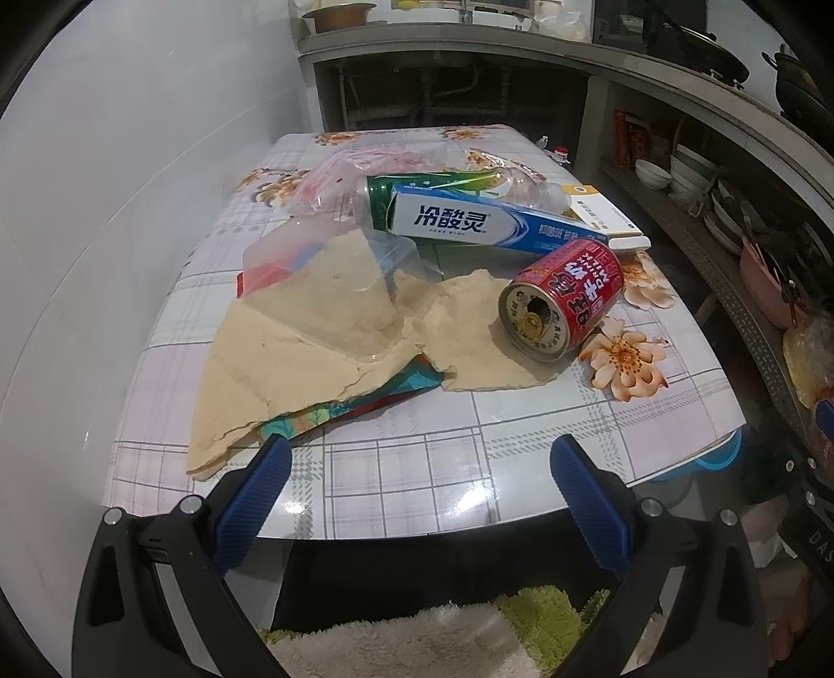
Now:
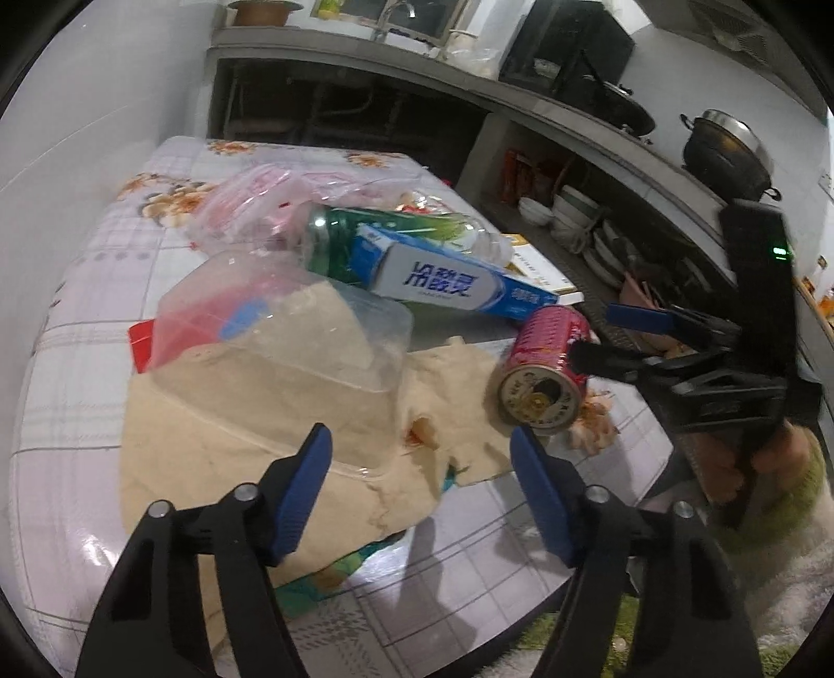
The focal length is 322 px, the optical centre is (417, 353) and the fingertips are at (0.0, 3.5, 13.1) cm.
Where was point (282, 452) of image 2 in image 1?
[311, 342]
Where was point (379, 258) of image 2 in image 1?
[389, 206]
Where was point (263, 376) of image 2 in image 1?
[309, 294]
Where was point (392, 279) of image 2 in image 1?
[403, 221]
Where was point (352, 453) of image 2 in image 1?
[356, 345]
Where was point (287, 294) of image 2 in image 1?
[331, 240]
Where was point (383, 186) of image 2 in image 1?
[423, 154]
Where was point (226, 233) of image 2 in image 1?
[312, 206]
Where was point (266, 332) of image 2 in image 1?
[313, 265]
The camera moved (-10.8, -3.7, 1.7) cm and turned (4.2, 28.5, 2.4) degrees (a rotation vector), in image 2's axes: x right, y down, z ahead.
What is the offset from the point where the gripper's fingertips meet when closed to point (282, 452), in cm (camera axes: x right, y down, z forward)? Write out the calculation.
In image 1: (311, 342)
Lens distortion: large, but it mostly cancels out here
Corrected for the turn = (311, 342) rotated by (-4.2, -28.5, -2.4) degrees = (75, 377)
Parallax in x = 75 - 282 = -207 px
Pixels from centre = 75 - 417 = -342 px
Depth = (focal length × move right - pixels from centre × move ahead) / parallax = (322 × (-10.8) - (-342) × 1.7) / (-207) = (-3477.6 - (-581.4)) / (-207) = -2896.2 / (-207) = 14.0 cm
Right of the camera ≈ -6.5 cm
Down from the camera ≈ 4.8 cm
From the fingertips = (right, down, depth) - fingertips = (-6.5, 4.8, 14.0) - (0.0, 3.5, 13.1) = (-6.5, 1.3, 0.9) cm
Between the fingers? no
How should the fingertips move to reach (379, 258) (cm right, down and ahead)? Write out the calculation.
In image 1: (389, 206)
Lens distortion: small
Corrected for the turn = (389, 206) rotated by (-4.2, -28.5, -2.4) degrees = (201, 214)
Parallax in x = 201 - 379 = -178 px
Pixels from centre = 201 - 417 = -216 px
Depth = (focal length × move right - pixels from centre × move ahead) / parallax = (322 × (-10.8) - (-216) × 1.7) / (-178) = (-3477.6 - (-367.2)) / (-178) = -3110.4 / (-178) = 17.5 cm
Right of the camera = (x - centre x) × depth / focal length = (379 - 417) × 17.5 / 322 = -2.1 cm
Down from the camera = (y - centre y) × depth / focal length = (258 - 353) × 17.5 / 322 = -5.2 cm
From the fingertips = (right, down, depth) - fingertips = (-2.1, -5.2, 17.5) - (0.0, 3.5, 13.1) = (-2.1, -8.7, 4.4) cm
Between the fingers? no
